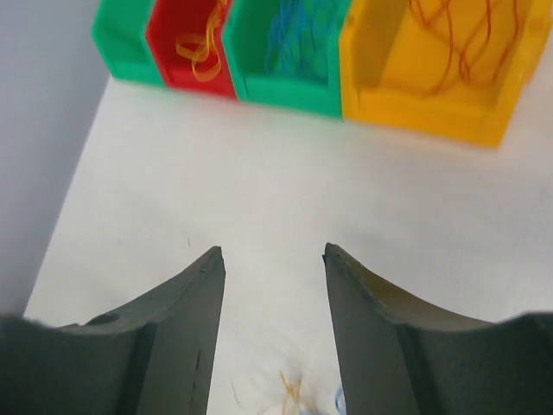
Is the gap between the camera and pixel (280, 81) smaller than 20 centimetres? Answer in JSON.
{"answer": false}
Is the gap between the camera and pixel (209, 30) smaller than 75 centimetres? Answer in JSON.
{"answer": true}
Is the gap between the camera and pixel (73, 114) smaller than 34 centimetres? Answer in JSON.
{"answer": false}
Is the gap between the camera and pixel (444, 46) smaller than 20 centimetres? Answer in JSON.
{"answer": false}
